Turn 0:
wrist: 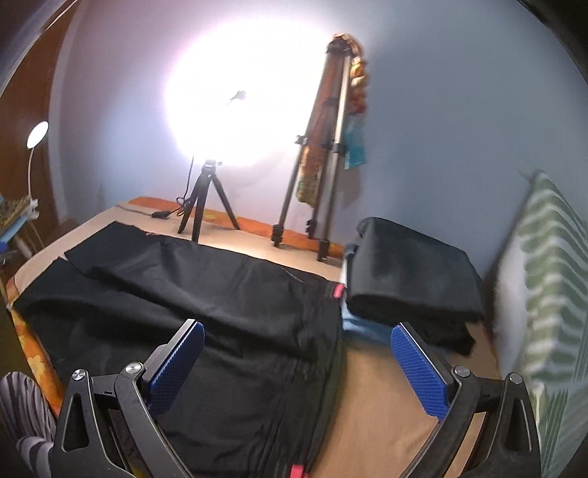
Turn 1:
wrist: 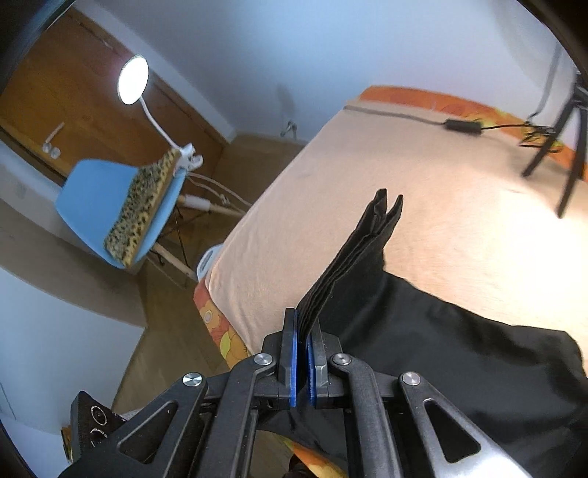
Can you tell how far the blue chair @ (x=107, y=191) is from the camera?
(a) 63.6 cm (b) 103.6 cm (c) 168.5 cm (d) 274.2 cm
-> (a) 63.6 cm
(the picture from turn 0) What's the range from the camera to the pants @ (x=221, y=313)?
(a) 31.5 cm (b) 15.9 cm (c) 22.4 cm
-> (a) 31.5 cm
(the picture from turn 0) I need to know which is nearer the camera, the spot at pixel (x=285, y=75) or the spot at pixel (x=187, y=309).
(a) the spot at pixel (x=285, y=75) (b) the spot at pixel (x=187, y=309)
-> (b) the spot at pixel (x=187, y=309)
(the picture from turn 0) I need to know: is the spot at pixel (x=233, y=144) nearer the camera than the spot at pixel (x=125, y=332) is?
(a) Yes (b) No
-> (b) No
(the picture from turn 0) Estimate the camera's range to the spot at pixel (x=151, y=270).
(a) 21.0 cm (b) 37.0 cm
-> (b) 37.0 cm
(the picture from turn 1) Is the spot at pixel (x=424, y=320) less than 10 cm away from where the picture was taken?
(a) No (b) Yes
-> (a) No
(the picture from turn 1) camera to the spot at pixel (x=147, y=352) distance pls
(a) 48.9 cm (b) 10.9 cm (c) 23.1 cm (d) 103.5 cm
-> (d) 103.5 cm
